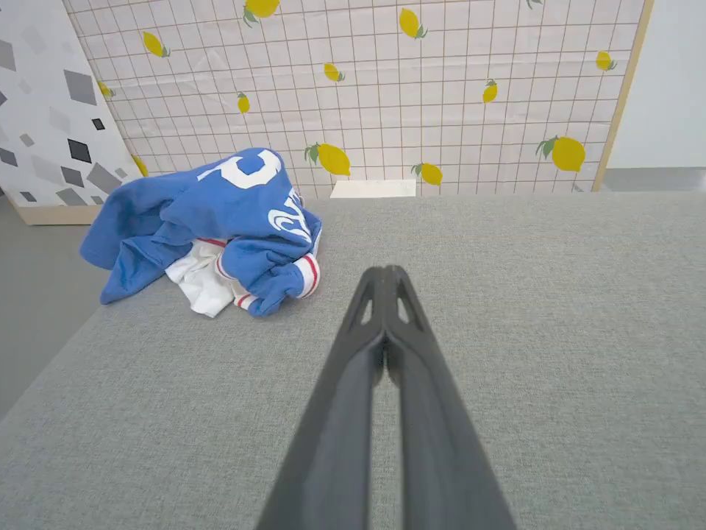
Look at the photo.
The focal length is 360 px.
[request] In terms of distance from the camera, does the spot at (x=614, y=299) exceed the spot at (x=76, y=106)?
[a] Yes
[b] No
[reply] b
[request] is the camera less than 30 cm away from the spot at (x=397, y=85)
[a] No
[b] Yes
[reply] a
[request] Please report the distance between the lens and the spot at (x=567, y=347).
[a] 71.2 cm
[b] 13.3 cm
[c] 40.7 cm
[d] 23.3 cm
[reply] d
